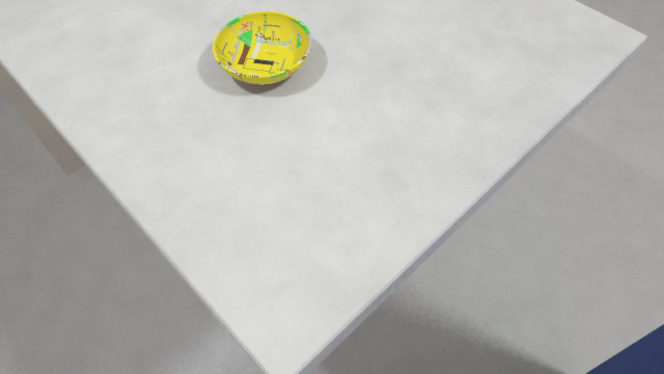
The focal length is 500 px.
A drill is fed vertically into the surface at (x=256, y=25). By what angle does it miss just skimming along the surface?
roughly 32°

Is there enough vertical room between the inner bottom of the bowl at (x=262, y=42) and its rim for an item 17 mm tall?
yep

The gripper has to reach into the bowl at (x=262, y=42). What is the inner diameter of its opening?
roughly 95 mm

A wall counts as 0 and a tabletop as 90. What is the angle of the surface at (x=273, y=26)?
roughly 35°

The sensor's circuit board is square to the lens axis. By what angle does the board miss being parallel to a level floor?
roughly 34°

